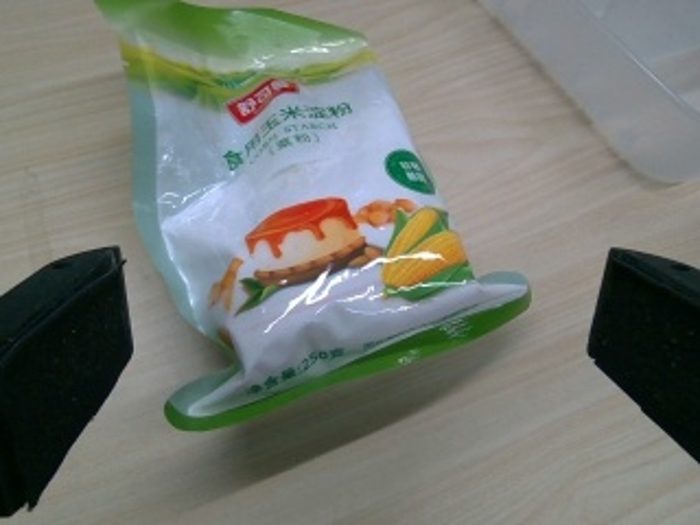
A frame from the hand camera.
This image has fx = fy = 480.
Is the spot at [539, 477] more remote from the camera than the spot at [637, 169]? (yes/no)
No
How far does the spot at [556, 138] lie from the point of view of this shot (cm)?
27.4
Find the distance between the spot at [539, 477] and the spot at [528, 184]. Answer in cm.
14.5
What is the depth value of the spot at [569, 57] (cm)?
27.1
How far is the spot at [348, 31] from me, looking through this camera (cm)?
25.9
